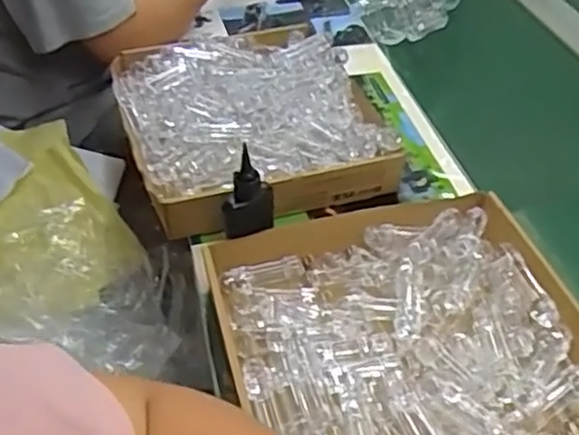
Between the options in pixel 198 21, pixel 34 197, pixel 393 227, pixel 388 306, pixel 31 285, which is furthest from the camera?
pixel 198 21

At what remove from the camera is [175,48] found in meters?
0.847

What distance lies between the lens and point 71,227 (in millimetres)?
901

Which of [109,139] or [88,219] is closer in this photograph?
[88,219]

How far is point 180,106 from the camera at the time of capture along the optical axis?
0.799 meters

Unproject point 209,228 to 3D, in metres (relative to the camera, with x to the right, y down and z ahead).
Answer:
(-0.085, 0.012, 0.715)

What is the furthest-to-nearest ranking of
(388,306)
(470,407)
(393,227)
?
(393,227), (388,306), (470,407)

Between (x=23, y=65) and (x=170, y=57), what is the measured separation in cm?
31.2

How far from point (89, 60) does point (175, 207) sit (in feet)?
1.370

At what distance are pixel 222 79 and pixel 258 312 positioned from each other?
0.346m

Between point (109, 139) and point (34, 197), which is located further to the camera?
point (109, 139)

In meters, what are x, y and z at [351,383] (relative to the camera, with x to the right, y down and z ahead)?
(0.050, 0.133, 0.540)

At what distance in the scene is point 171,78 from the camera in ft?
2.683

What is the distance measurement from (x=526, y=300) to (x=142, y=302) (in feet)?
1.563

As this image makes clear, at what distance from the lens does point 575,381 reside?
0.544m

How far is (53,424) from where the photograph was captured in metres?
0.313

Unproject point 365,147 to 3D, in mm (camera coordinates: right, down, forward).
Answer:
(85, -79, 747)

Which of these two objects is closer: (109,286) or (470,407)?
(470,407)

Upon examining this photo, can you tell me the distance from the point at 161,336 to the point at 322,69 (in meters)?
0.377

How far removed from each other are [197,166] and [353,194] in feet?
0.587

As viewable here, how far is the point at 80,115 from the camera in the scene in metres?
1.075

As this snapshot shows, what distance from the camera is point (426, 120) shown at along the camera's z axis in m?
0.872

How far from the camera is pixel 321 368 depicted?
558 millimetres
